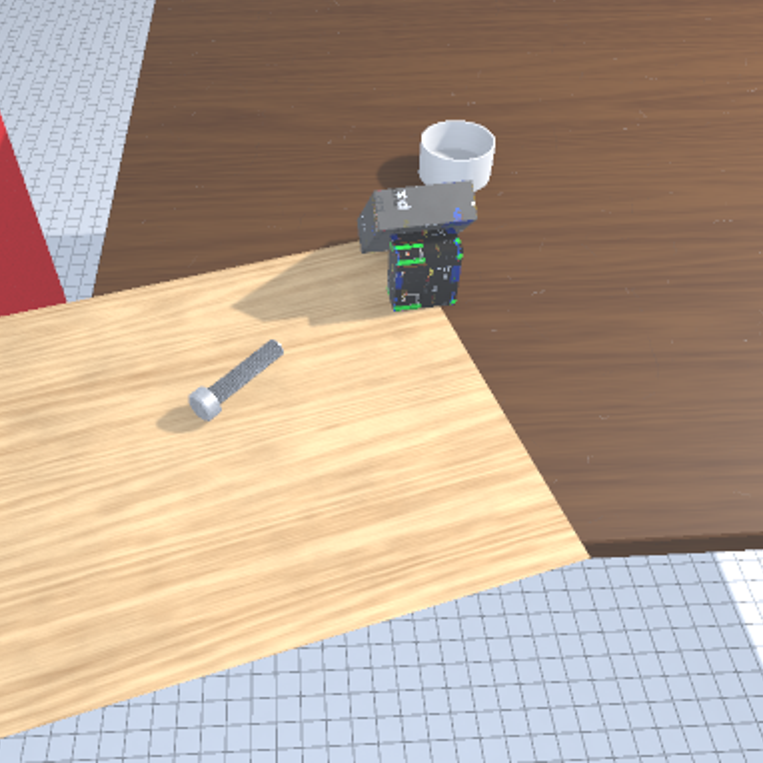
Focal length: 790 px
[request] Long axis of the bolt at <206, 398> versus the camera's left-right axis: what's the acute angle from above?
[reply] Approximately 51 deg
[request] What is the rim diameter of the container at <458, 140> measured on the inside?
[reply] Approximately 85 mm
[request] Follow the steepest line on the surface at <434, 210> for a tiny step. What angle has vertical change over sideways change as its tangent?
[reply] Approximately 41 deg
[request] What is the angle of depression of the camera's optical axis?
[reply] Approximately 49 deg
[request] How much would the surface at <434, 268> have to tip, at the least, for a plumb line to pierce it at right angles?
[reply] Approximately 90 deg
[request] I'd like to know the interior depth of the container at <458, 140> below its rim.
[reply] Approximately 38 mm
